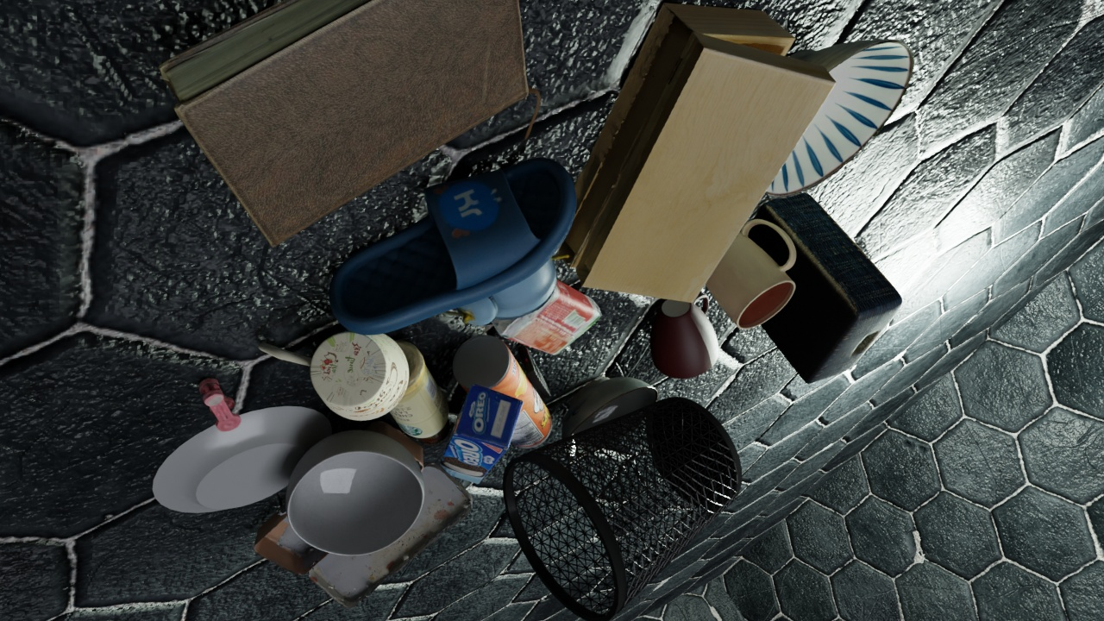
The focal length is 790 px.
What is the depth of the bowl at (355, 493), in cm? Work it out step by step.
Edges: (287, 493), (425, 493)
True size ≈ 14.0 cm
Apparent size = 425 - 287 = 138 px
Distance from the camera = focal length · true size / apparent size = 790 · 14.0 / 138 = 80.1 cm
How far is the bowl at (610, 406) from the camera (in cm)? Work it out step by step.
Edges: (562, 429), (657, 391)
True size ≈ 14.1 cm
Apparent size = √((657 - 562)² + (429 - 391)²) = 102 px
Distance from the camera = focal length · true size / apparent size = 790 · 14.1 / 102 = 109.2 cm
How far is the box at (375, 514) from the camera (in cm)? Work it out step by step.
Edges: (416, 442), (291, 571)
True size ≈ 20.1 cm
Apparent size = √((416 - 291)² + (571 - 442)²) = 180 px
Distance from the camera = focal length · true size / apparent size = 790 · 20.1 / 180 = 88.2 cm
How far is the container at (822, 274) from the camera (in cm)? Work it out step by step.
Edges: (754, 214), (869, 348)
True size ≈ 21.2 cm
Apparent size = √((869 - 754)² + (348 - 214)²) = 177 px
Distance from the camera = focal length · true size / apparent size = 790 · 21.2 / 177 = 94.6 cm
